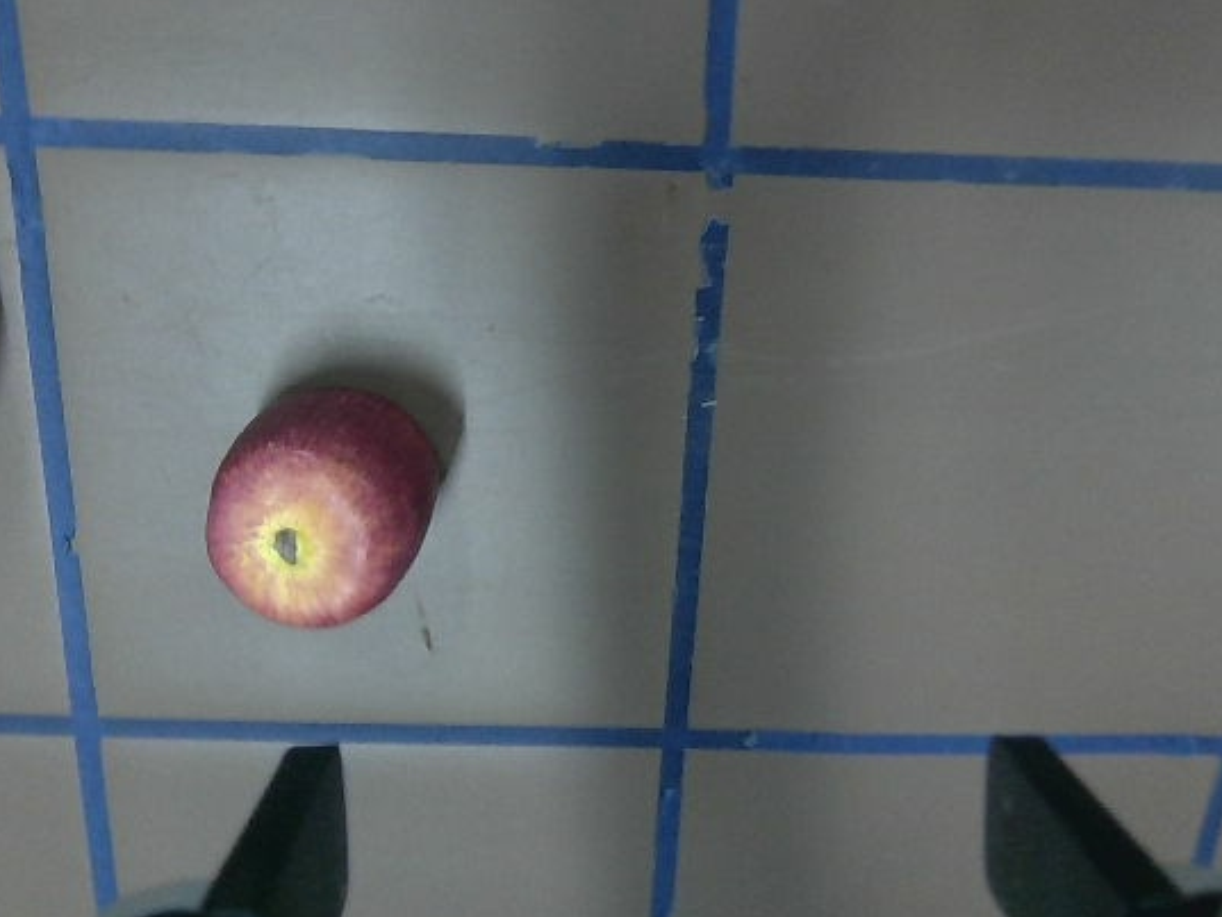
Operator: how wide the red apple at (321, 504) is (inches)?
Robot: To fit around the red apple at (321, 504), the fingers should spread 2.7 inches.
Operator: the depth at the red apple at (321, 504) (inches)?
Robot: The depth of the red apple at (321, 504) is 13.2 inches.
